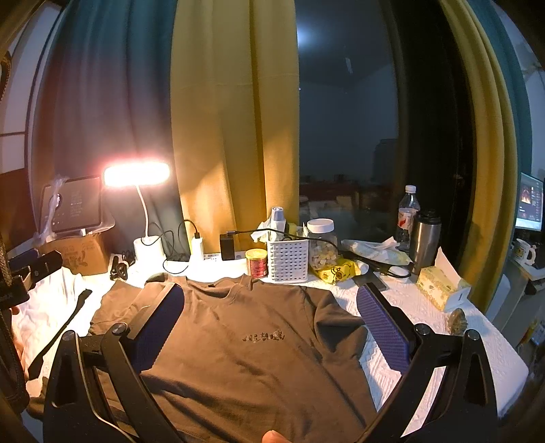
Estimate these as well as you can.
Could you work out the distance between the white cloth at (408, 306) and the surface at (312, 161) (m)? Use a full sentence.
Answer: Between the white cloth at (408, 306) and the surface at (312, 161), the distance is 0.631 m.
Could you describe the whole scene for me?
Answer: A dark brown garment is spread over a white-covered table in front of a window with yellow and teal curtains. Behind it are a glowing lamp, a white basket, a jar, a bottle, a flask and various packets and cables. Dark gripper jaws reach in from the lower part of the view.
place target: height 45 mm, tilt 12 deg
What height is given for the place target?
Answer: 45 mm
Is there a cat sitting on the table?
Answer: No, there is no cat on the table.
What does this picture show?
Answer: It shows a robot gripper's view of a brown garment laid out on a cluttered table by a curtained window.
